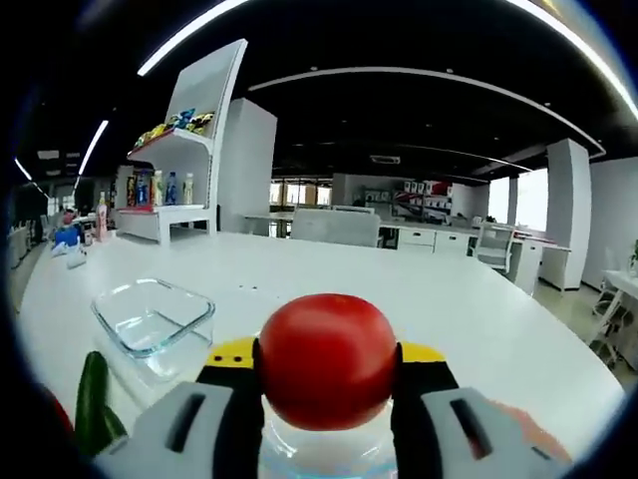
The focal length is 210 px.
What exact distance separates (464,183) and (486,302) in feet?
21.317

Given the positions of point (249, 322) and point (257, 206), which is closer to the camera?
point (249, 322)

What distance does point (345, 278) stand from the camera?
20.35 inches

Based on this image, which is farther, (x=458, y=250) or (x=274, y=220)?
(x=274, y=220)

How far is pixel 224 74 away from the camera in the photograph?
85.6 centimetres

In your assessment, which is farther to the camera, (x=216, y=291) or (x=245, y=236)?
(x=245, y=236)

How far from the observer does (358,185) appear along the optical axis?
18.891 feet

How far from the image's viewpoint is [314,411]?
6.3cm

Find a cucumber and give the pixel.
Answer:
(93, 403)

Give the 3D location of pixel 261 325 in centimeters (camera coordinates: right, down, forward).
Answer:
(-10.5, 13.2, 28.7)

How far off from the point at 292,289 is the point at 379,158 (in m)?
5.482

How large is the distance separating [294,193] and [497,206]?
19.534ft

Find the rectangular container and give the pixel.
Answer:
[155,314]

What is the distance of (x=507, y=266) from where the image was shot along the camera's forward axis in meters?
1.669

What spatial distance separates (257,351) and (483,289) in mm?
565

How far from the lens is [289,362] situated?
7.1cm

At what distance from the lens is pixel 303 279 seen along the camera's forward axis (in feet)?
1.626

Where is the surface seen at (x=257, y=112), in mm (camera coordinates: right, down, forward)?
(-1134, -1969, 2673)

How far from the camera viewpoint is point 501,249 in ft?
5.640
